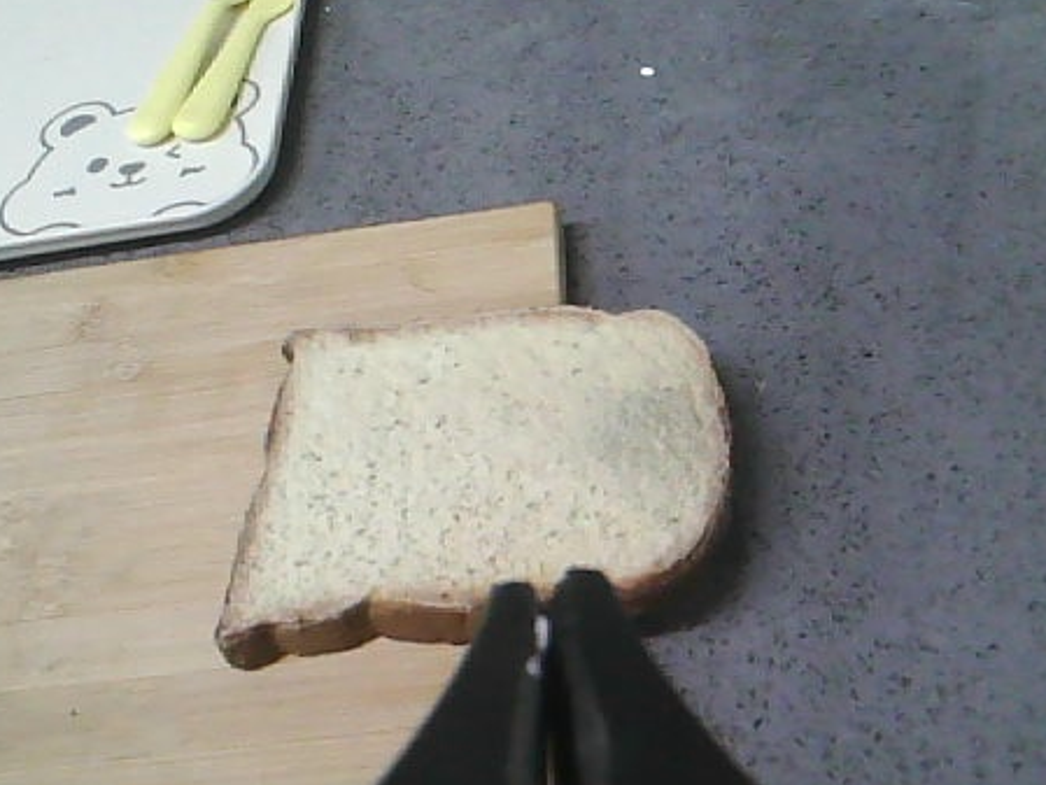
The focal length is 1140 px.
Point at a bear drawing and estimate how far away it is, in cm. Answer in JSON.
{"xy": [89, 180], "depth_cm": 50.6}
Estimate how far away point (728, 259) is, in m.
0.409
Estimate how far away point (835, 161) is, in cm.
43.4
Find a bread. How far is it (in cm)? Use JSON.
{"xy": [457, 457], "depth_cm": 32.6}
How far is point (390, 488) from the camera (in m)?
0.324
